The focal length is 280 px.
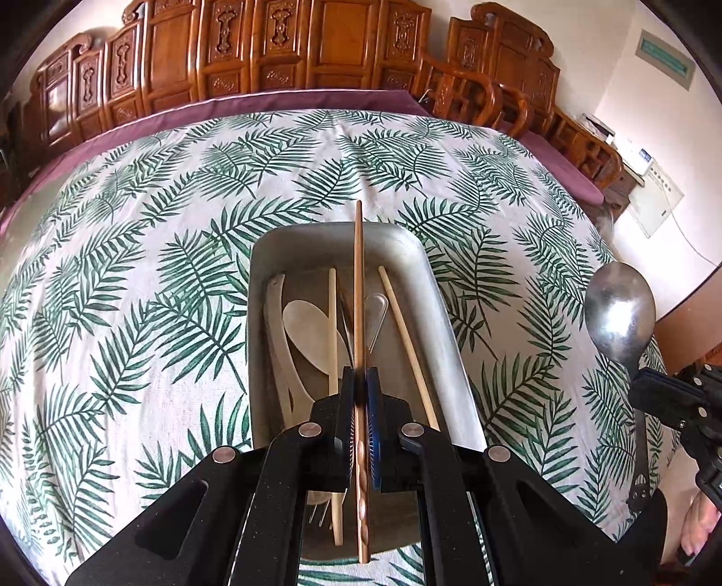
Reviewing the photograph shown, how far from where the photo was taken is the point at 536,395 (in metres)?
0.205

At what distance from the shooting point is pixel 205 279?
0.711 feet

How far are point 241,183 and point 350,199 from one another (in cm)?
13.5

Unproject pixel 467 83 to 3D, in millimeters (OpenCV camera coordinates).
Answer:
(321, -673, 586)

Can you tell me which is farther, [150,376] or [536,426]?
[536,426]

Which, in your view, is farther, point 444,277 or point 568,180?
point 568,180

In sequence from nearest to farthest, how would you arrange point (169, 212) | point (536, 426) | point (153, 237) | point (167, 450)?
1. point (167, 450)
2. point (536, 426)
3. point (153, 237)
4. point (169, 212)

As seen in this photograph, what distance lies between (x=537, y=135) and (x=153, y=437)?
1.672 meters

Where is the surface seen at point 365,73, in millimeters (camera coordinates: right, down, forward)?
(21, -932, 816)

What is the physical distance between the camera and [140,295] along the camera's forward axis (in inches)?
7.76

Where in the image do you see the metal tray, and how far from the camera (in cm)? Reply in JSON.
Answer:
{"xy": [445, 316], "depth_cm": 16.9}

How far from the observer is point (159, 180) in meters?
0.281

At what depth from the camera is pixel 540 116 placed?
982 mm

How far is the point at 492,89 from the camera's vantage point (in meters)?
0.495

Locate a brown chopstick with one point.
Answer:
(359, 289)

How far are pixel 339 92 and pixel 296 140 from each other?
2.282 feet

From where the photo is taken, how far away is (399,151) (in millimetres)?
375

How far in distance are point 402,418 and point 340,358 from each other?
0.347 ft

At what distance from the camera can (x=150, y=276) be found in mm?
209
